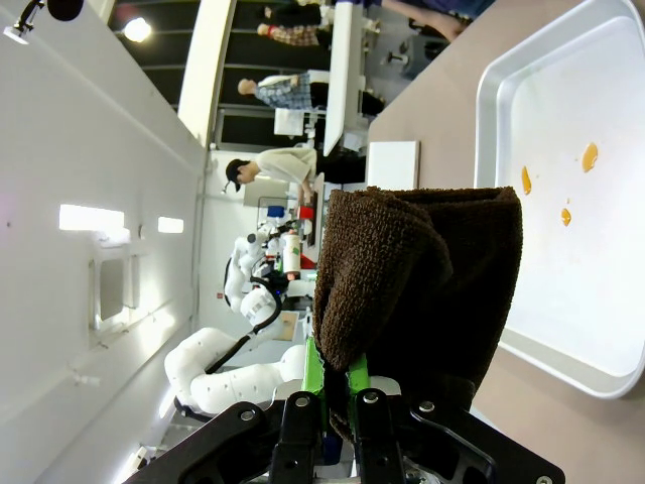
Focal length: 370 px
Operator: With pixel <55, 102> as zero, what's the depth of pixel <179, 145>?
Robot: 2.92 metres
Operator: Pick the farther one: pixel <145, 324> or pixel <235, 65>.
Robot: Pixel <235, 65>
Operator: distance from camera to pixel <351, 388>?
Robot: 0.11 metres
